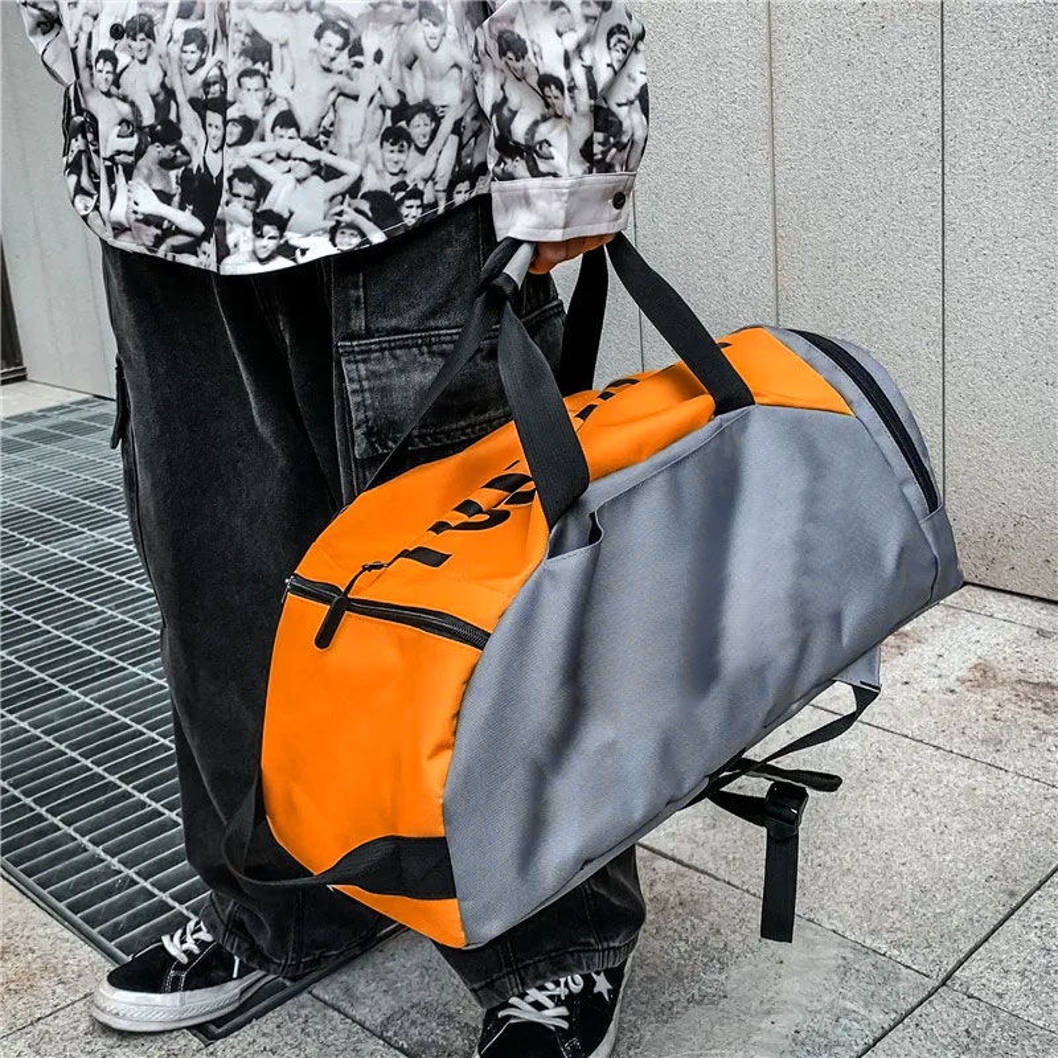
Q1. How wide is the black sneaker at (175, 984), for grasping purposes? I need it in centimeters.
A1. 9 cm

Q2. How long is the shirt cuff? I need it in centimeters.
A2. 10 cm

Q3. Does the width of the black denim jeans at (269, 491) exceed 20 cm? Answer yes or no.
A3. yes

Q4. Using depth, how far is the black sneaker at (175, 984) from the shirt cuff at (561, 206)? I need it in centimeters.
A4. 85 cm

